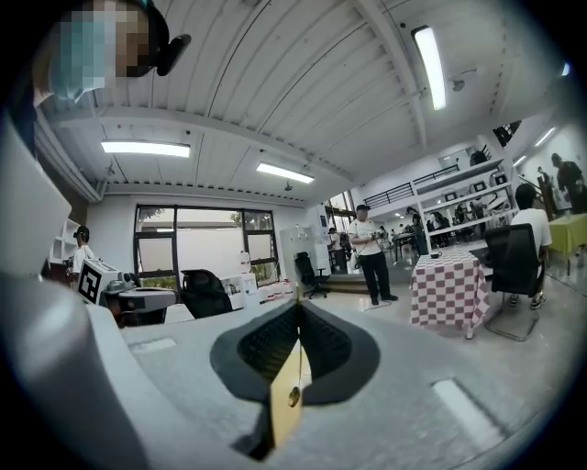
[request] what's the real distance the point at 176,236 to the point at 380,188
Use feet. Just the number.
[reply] 26.5
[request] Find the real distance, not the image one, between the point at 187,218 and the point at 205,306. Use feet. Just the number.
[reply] 10.5
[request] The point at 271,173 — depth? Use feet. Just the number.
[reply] 7.5
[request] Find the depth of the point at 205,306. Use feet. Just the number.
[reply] 2.6
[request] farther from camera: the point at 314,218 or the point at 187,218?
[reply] point at 314,218
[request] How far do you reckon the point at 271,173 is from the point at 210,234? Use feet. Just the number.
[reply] 7.8
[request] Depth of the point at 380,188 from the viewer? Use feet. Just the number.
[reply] 19.8
